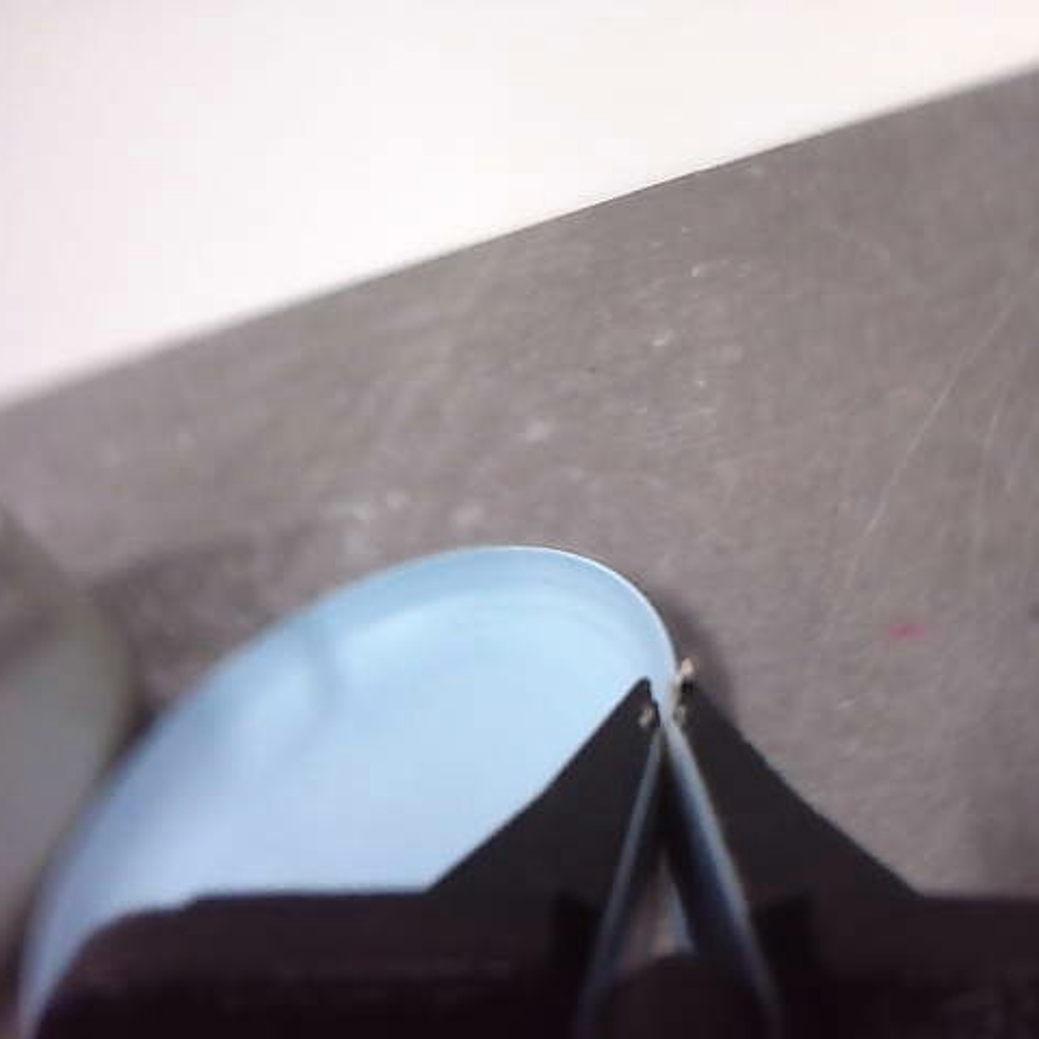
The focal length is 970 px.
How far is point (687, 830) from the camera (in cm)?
10.1
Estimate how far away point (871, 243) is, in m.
0.52
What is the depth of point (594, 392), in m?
0.49
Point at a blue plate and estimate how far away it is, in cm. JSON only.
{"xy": [379, 730], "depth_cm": 33.5}
